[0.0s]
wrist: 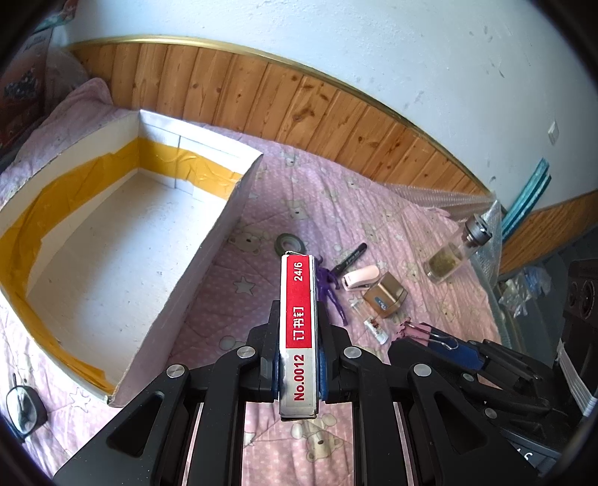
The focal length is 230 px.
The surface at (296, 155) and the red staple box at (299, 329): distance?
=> I get 55.4 centimetres.
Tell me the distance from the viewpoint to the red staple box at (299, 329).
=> Its depth is about 8.4 centimetres.
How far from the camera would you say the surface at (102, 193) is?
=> It's roughly 25.3 centimetres from the lens.
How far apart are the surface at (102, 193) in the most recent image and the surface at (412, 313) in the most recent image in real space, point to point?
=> It comes to 56.4 centimetres.
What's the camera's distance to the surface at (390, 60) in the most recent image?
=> Its depth is about 39.7 centimetres.
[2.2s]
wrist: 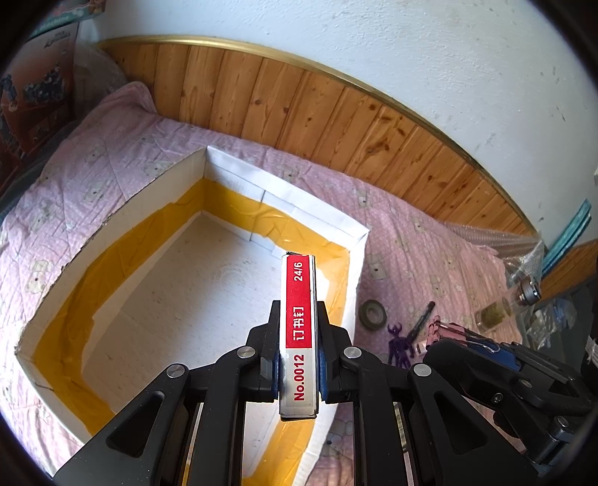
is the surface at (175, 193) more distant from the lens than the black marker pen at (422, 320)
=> no
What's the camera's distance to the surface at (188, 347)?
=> The depth is 22.0 centimetres.
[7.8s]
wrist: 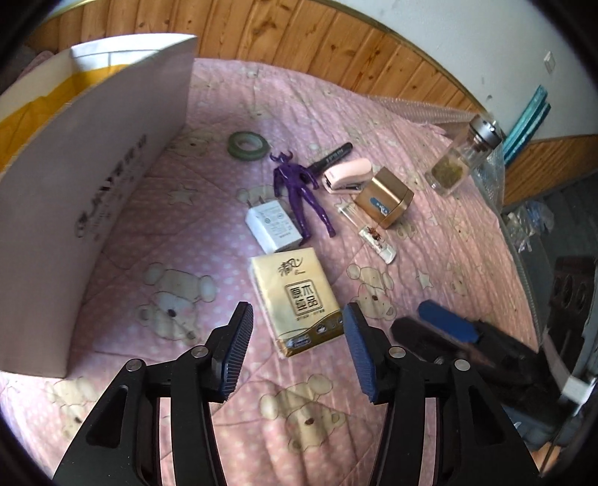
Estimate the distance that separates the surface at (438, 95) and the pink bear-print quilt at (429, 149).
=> Best guess: 22.7 centimetres.
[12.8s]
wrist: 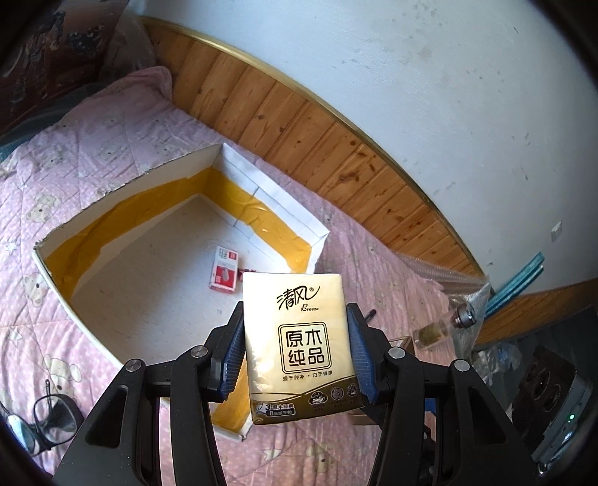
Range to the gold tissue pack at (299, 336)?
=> About 9.8 centimetres.
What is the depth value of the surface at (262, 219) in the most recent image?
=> 37.5 centimetres or so.
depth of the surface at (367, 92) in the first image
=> I'd estimate 47.7 centimetres.
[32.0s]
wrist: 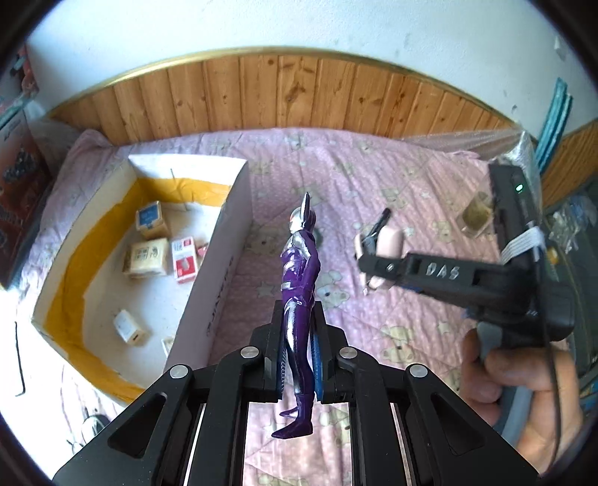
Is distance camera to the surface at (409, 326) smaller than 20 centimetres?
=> no
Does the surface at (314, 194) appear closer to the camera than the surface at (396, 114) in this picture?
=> yes
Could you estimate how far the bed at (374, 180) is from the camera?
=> Close to 46.2 centimetres.
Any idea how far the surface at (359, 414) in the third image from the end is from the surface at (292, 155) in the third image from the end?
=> It comes to 26.8 centimetres.
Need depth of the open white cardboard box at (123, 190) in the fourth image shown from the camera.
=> 17.7 centimetres from the camera.
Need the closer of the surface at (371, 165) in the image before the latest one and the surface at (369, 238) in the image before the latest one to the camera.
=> Going with the surface at (371, 165) in the image before the latest one.
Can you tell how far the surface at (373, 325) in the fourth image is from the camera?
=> Around 47.9 centimetres.
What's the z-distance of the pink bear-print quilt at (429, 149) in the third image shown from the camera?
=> It's about 50.7 centimetres away.
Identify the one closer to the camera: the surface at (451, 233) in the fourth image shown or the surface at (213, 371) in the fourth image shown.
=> The surface at (213, 371) in the fourth image shown is in front.
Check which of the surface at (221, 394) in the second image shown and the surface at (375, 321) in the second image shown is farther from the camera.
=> The surface at (375, 321) in the second image shown is deeper.
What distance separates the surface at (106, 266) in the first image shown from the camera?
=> Roughly 21.6 centimetres.
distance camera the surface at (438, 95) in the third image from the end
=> 49.9 centimetres or so.
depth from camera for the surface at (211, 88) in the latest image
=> Roughly 43.7 centimetres.
